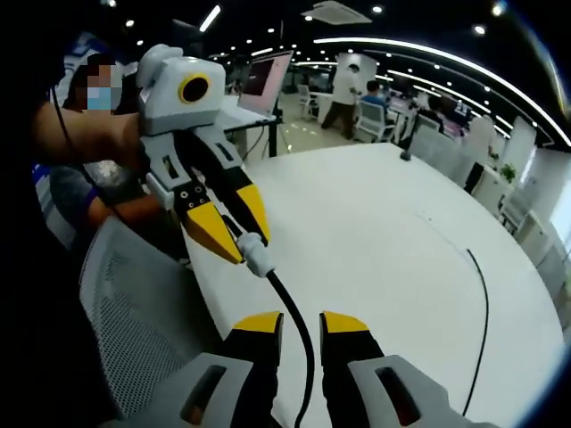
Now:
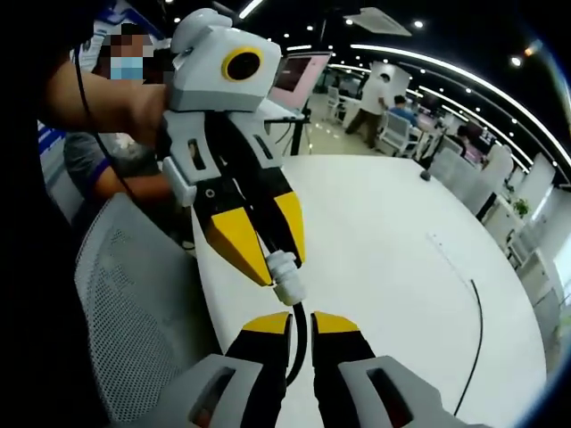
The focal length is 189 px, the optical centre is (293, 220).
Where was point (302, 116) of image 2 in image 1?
[274, 117]
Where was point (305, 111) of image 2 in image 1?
[276, 112]
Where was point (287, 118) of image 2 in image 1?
[260, 121]
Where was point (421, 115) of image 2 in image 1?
[394, 98]
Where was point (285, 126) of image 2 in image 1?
[259, 129]
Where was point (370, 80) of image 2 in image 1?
[339, 72]
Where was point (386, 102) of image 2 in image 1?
[358, 92]
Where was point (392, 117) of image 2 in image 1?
[364, 105]
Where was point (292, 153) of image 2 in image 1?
[270, 155]
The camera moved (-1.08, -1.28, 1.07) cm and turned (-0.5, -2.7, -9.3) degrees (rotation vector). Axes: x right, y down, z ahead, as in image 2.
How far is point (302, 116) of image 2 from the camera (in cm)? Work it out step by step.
Same point in image 1: (274, 117)
Lens distortion: too large to triangulate
Estimated depth ≈ 52.6 cm
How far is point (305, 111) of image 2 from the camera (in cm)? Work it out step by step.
Same point in image 1: (276, 112)
Lens distortion: too large to triangulate
Estimated depth ≈ 61.4 cm
